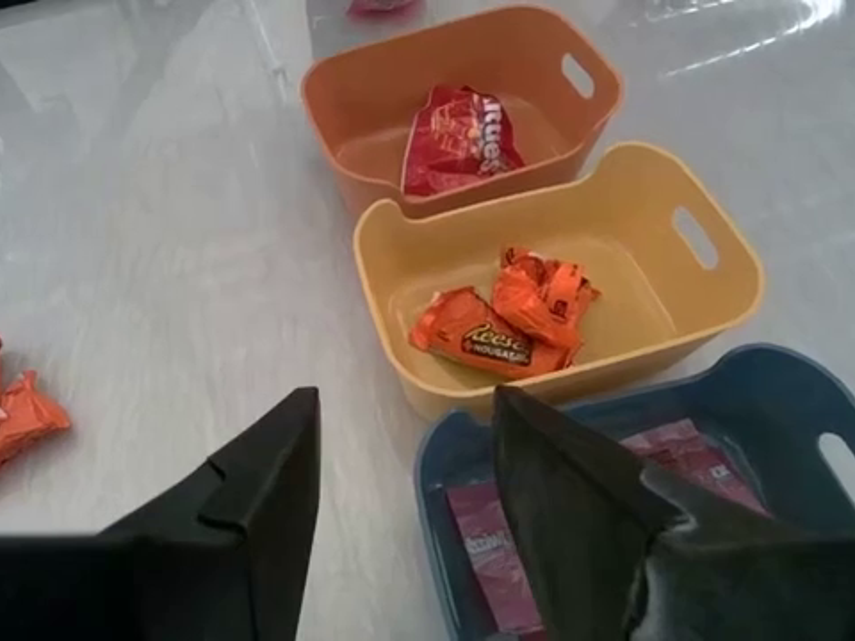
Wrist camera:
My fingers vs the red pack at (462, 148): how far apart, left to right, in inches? To line the gripper up with the red pack at (462, 148), it needs to move 1.8 in to the right.
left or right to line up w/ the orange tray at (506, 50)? To center on the orange tray at (506, 50), the arm must translate right.
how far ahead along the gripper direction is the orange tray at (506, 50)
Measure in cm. Looking down the gripper's axis, the fingertips are behind the orange tray at (506, 50) by 28.3 cm.
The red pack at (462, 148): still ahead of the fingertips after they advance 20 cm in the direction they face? Yes
